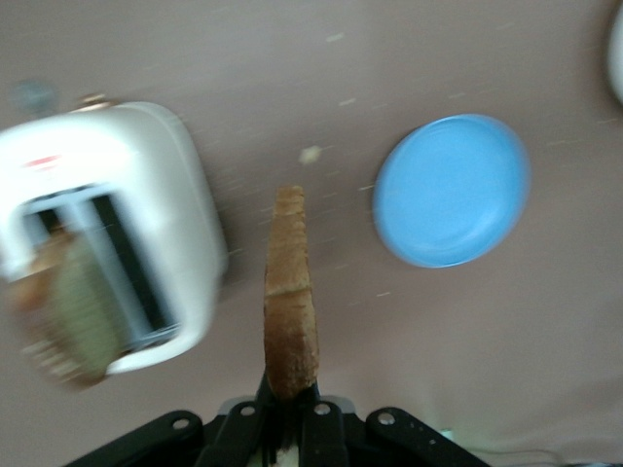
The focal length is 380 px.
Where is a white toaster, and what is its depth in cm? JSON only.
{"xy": [113, 172], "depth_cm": 27.8}
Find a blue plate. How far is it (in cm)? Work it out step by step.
Location: (453, 185)
Edge pixels: (434, 121), (469, 260)
Size in pixels = √((469 - 434)² + (260 - 121)²) = 143 px
Physical size ≈ 19.6 cm
Distance from the camera = focal length · physical size / size in pixels = 380 · 19.6 / 143 = 52.1 cm
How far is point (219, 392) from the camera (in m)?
0.558
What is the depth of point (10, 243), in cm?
28.4
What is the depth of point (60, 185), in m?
0.275
